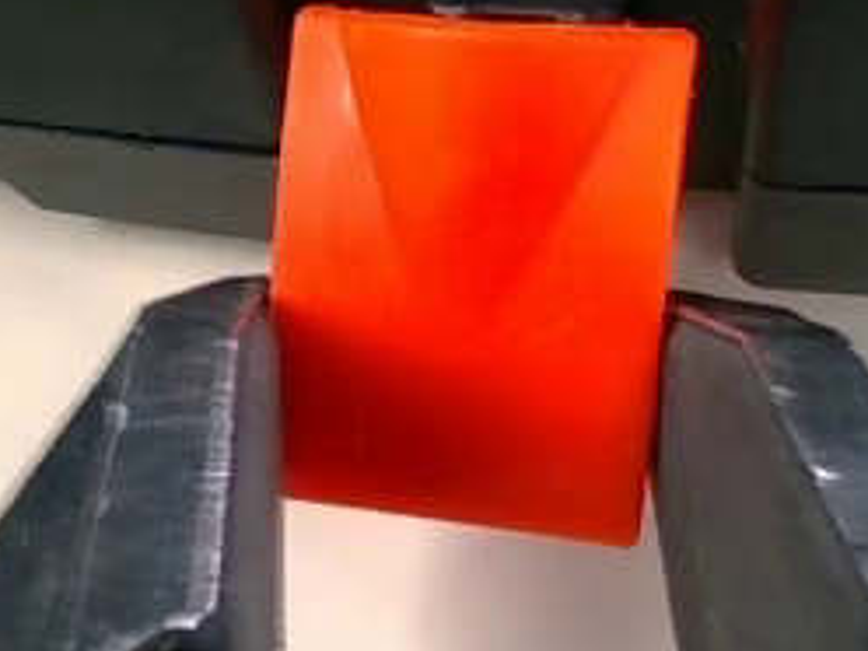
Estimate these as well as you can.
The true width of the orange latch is 3.0 centimetres.
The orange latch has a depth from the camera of 10.2 centimetres.
